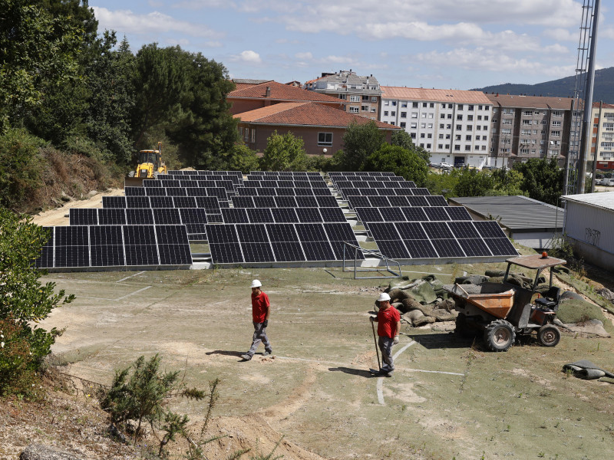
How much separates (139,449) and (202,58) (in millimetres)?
67187

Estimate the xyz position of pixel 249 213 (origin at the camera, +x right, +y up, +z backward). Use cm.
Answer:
(-272, 78, -2826)

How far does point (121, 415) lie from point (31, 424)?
1.32 metres

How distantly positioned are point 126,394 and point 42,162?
116ft

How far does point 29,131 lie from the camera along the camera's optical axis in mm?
45544

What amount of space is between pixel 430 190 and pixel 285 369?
45611 mm

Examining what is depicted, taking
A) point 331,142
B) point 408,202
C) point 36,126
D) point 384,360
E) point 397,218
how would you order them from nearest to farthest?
1. point 384,360
2. point 397,218
3. point 408,202
4. point 36,126
5. point 331,142

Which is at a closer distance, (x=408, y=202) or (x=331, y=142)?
(x=408, y=202)

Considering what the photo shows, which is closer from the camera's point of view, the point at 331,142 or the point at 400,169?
the point at 400,169

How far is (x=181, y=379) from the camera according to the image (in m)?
11.5

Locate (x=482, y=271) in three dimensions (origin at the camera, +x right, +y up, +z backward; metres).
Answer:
(7.29, -1.74, -25.08)

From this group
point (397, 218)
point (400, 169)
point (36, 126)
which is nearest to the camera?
point (397, 218)

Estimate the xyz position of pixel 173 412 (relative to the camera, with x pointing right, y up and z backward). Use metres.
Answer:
(-2.25, -3.06, -10.10)

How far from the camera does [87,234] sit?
2326 cm

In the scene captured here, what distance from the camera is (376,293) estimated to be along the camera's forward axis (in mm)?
20994

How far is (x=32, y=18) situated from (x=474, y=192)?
39278mm

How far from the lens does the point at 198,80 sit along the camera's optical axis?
69.6m

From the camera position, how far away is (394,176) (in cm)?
4959

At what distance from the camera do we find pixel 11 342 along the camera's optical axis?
8.43m

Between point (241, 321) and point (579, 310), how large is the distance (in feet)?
31.8

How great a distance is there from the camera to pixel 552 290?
1560 centimetres

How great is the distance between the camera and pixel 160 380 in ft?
29.9

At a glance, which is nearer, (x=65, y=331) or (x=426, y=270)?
(x=65, y=331)
